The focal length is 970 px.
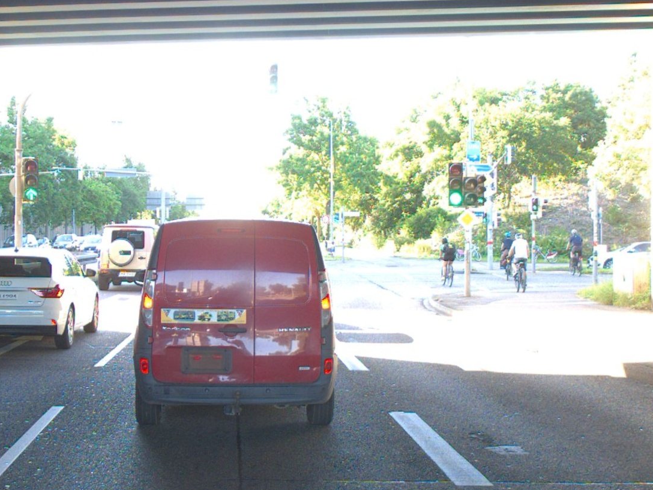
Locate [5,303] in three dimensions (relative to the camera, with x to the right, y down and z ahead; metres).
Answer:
(-4.46, 0.77, 13.20)

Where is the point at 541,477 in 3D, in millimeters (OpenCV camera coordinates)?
(1478, 1531, 6825)

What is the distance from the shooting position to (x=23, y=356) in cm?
1284

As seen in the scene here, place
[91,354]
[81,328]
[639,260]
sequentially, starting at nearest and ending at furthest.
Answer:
1. [91,354]
2. [81,328]
3. [639,260]

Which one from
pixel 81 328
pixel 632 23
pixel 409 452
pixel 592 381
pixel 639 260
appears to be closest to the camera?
pixel 409 452

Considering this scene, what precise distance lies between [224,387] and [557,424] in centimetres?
309

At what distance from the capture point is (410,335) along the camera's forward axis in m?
16.7

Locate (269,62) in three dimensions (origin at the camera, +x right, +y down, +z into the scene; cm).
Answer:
(-152, -464, 2590)

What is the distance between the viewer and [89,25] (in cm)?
1775

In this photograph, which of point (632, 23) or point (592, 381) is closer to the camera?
point (592, 381)

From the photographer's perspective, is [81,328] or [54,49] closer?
[81,328]

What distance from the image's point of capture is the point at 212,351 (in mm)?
7752

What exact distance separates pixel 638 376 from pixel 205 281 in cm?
659

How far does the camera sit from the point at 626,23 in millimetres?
18487

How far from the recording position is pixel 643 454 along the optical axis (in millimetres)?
7570

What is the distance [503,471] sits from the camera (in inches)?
272

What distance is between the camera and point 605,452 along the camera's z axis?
7618 millimetres

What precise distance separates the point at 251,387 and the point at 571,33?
12983 mm

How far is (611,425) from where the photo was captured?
28.8 ft

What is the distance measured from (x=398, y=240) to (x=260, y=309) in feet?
229

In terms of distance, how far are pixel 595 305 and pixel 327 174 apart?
180ft

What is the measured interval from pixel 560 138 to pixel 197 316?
215ft
